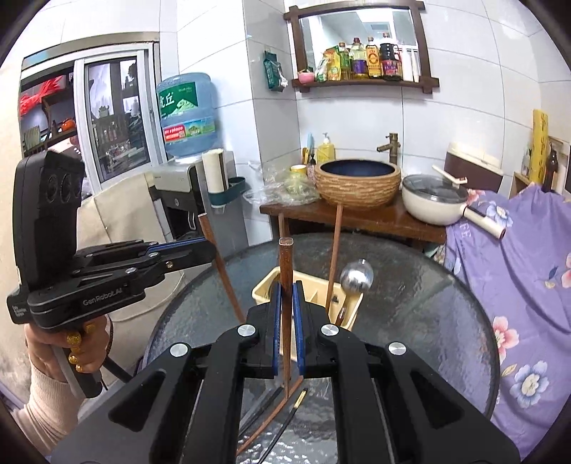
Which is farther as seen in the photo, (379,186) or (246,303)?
(379,186)

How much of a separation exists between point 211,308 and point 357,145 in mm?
1053

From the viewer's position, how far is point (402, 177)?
1.002 metres

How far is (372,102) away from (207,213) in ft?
3.243

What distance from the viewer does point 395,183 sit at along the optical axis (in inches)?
30.91

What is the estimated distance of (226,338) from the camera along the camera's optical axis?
73mm

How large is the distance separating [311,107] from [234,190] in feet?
2.177

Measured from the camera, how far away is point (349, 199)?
2.666 feet

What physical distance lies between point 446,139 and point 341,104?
1.931 feet

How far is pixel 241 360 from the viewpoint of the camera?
67 millimetres

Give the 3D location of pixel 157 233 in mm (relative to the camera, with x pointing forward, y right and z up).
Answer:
(1054, -696, -17)

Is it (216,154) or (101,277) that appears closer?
(101,277)

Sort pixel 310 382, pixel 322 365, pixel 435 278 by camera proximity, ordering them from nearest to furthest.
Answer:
pixel 322 365, pixel 310 382, pixel 435 278

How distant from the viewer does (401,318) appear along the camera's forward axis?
1.291ft

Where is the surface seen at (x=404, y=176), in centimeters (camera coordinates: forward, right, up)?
(100.7, 62.5, 28.3)

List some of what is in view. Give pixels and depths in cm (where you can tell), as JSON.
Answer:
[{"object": "round glass table", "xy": [428, 303]}, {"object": "metal ladle", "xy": [357, 278], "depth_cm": 28.7}, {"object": "water dispenser", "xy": [186, 114]}, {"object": "upright brown chopstick", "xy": [286, 257], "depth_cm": 11.6}, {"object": "beige utensil holder", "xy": [266, 287]}]

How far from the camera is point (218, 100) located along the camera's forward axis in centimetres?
89.9

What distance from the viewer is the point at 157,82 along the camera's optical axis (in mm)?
833
